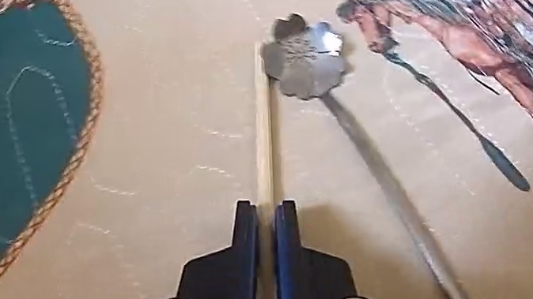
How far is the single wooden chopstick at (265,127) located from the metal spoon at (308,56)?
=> Estimated: 0.029 metres.
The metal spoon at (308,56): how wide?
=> 0.028 metres wide.
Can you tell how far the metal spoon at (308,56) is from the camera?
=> The metal spoon at (308,56) sits about 0.158 metres away.
